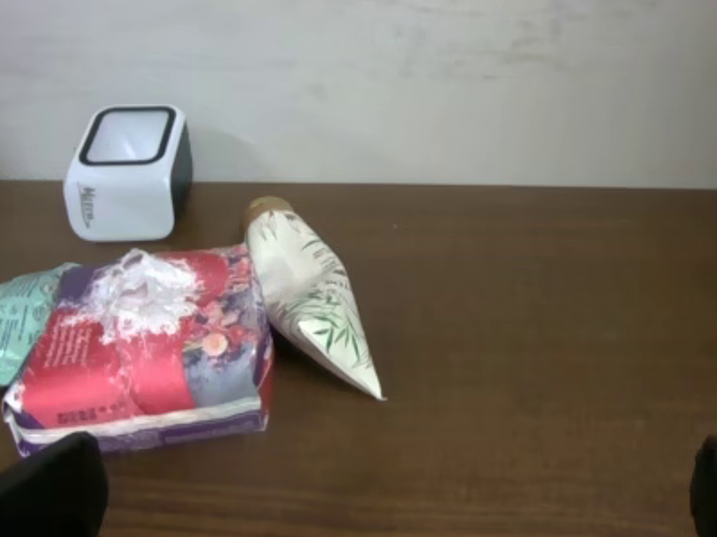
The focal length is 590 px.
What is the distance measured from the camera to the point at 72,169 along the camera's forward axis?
510 millimetres

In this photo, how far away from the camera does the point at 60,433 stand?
294mm

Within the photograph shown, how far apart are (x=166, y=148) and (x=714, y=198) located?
54.9 centimetres

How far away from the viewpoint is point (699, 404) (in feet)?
1.095

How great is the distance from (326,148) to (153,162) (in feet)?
0.591

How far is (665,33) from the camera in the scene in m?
0.530

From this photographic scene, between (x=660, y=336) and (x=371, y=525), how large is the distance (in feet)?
0.797

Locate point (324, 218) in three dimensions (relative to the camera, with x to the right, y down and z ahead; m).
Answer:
(-0.031, -0.048, 0.561)

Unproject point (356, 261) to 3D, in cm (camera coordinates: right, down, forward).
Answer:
(0.0, -0.6, 48.8)

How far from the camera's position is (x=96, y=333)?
30.9cm

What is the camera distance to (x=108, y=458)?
317 millimetres

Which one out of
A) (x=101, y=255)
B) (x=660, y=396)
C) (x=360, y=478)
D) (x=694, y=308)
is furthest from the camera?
(x=101, y=255)

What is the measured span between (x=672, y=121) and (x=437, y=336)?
1.233ft

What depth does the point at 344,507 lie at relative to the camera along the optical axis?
0.285m

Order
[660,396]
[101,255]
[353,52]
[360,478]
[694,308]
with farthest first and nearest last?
[353,52], [101,255], [694,308], [660,396], [360,478]

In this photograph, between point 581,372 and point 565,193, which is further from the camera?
point 565,193

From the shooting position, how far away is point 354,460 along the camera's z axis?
310 millimetres

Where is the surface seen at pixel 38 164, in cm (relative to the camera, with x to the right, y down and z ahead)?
(-34.9, -11.5, 65.3)

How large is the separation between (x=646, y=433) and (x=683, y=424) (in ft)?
0.082

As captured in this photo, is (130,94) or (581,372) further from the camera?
(130,94)

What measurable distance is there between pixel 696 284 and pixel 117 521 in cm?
42.7

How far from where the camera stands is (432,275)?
0.468m

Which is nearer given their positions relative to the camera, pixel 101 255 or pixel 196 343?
pixel 196 343
